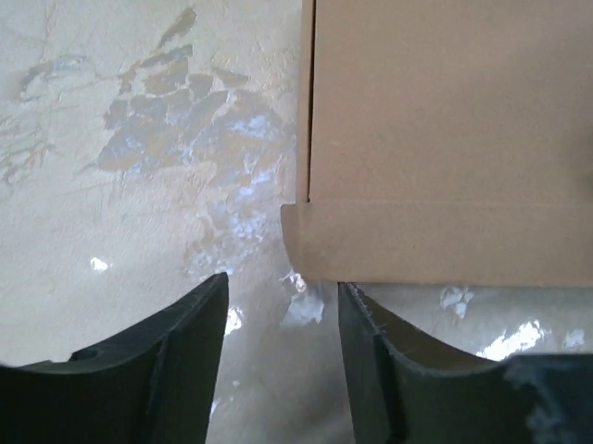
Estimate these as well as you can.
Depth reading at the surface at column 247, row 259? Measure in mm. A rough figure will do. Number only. 177
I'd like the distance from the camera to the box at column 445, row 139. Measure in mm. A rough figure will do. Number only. 152
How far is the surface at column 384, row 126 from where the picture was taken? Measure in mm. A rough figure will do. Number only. 155
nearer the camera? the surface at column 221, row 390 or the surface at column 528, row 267 surface at column 528, row 267
